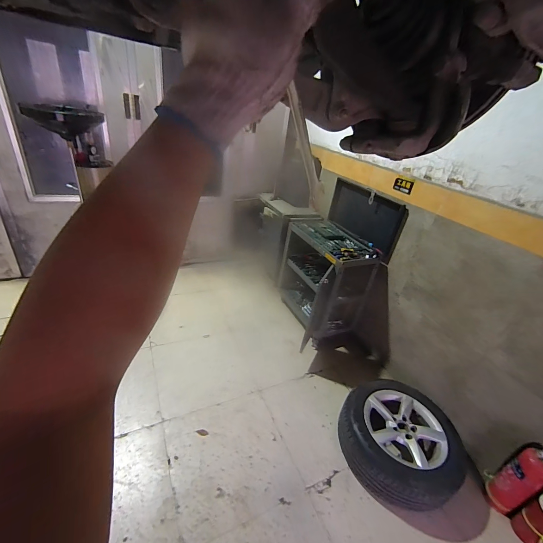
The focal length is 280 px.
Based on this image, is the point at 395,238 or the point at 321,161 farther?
the point at 321,161

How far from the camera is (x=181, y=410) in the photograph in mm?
1675

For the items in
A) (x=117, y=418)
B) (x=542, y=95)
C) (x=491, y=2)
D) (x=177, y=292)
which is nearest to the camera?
(x=491, y=2)

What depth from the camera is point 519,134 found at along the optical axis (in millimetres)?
1275

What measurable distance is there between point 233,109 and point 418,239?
194.9 cm

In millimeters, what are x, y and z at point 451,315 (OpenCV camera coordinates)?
(1099, 267, 1708)

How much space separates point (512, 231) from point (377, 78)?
130.3 centimetres

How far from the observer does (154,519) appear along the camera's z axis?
1248 millimetres

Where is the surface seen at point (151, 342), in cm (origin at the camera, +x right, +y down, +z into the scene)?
(-90.9, 54.1, 211.6)

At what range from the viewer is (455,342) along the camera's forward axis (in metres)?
1.71

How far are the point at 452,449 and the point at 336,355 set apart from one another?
902 mm

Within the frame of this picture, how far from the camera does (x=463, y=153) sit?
155.6 centimetres

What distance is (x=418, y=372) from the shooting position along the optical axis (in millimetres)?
1948

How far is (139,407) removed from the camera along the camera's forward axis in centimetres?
179.5

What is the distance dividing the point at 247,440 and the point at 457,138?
81.42 inches

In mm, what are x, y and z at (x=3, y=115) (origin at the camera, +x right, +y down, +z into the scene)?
(-1913, -1113, 1997)

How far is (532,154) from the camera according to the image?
1.24 metres

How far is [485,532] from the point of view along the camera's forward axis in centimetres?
129.1

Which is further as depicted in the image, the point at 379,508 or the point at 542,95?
the point at 379,508

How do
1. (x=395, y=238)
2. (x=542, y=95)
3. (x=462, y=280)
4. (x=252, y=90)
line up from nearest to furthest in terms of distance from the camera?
(x=252, y=90) → (x=542, y=95) → (x=462, y=280) → (x=395, y=238)

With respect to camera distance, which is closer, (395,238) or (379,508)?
(379,508)

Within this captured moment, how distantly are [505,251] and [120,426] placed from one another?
2358mm

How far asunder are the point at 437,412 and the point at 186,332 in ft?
5.81
